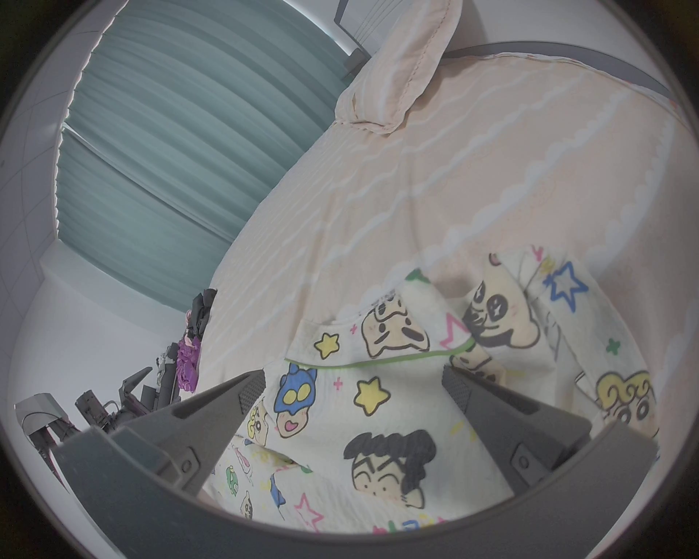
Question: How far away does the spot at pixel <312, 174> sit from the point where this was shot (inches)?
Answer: approximately 19.8 in

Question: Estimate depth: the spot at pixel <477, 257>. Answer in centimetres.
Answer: approximately 10.6 cm

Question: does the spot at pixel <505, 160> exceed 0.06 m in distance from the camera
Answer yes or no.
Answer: yes

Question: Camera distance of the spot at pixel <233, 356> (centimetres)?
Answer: approximately 31.2 cm

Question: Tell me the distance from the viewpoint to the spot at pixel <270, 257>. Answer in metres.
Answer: approximately 0.388 m

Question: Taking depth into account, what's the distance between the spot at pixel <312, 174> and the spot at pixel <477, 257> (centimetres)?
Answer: approximately 53.1 cm

